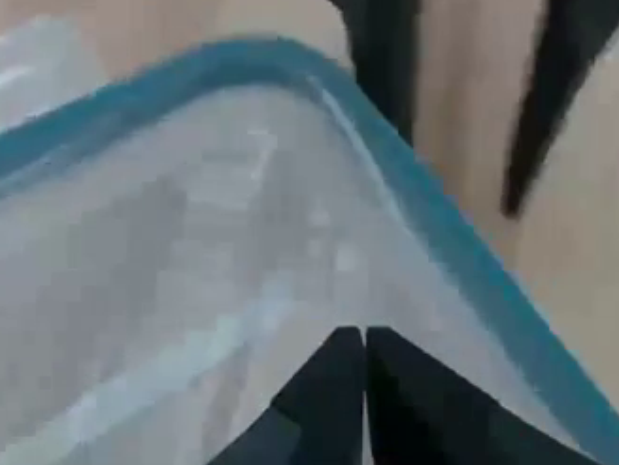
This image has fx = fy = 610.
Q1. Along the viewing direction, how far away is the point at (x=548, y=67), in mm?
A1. 149 millimetres

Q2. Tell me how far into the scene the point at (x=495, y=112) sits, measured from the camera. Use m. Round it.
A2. 0.25 metres

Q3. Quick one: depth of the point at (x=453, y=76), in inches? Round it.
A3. 10 inches

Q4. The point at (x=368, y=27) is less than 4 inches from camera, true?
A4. No

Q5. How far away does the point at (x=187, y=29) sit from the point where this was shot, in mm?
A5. 274 millimetres

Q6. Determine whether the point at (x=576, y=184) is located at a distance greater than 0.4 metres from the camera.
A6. No

